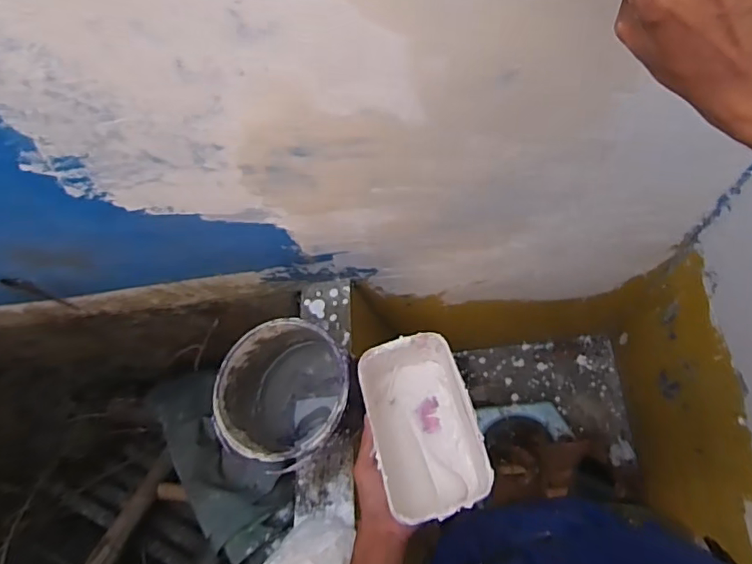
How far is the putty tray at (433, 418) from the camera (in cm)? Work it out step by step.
Edge pixels: (399, 337), (450, 516)
Real size ≈ 21.5 cm
Size in the image = √((450 - 399)² + (516 - 337)²) = 186 px
Focal length ≈ 510 px
Distance from the camera = focal length · real size / size in the image = 510 · 21.5 / 186 = 59.0 cm
